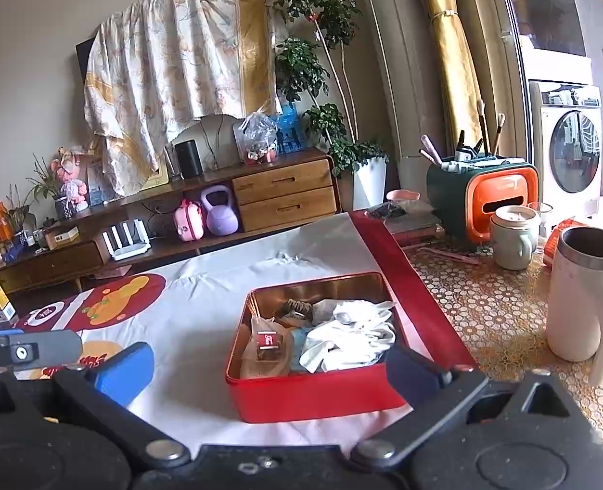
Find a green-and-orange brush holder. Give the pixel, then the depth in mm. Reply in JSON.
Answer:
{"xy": [481, 190], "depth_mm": 551}

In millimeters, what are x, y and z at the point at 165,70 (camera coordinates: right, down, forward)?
(-746, -996, 1753)

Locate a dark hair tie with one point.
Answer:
(296, 308)

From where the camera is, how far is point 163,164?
1.976 m

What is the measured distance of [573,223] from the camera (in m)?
0.457

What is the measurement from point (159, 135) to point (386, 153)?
126.5cm

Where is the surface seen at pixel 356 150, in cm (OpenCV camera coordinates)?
(29.6, -49.7, 184.1)

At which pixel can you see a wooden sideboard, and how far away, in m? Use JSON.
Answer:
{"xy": [284, 182], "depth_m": 1.840}

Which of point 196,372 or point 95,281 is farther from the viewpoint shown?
point 95,281

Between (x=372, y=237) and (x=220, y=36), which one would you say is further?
(x=220, y=36)

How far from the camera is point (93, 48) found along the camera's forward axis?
63.56 inches

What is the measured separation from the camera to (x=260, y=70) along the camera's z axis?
1843mm

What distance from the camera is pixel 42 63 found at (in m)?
1.655

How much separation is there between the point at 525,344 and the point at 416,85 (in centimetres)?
161.6

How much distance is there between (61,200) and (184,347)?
188.9cm

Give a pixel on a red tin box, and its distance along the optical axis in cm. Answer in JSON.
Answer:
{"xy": [318, 399], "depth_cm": 32.2}

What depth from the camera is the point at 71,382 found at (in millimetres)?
70

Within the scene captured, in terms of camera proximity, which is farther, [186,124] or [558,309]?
[186,124]

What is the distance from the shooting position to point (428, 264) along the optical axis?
0.593m

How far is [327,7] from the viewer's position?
1.599 m

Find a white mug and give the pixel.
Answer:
[587,301]

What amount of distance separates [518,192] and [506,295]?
0.712ft

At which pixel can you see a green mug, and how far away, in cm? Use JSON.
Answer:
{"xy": [515, 236], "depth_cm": 48.4}
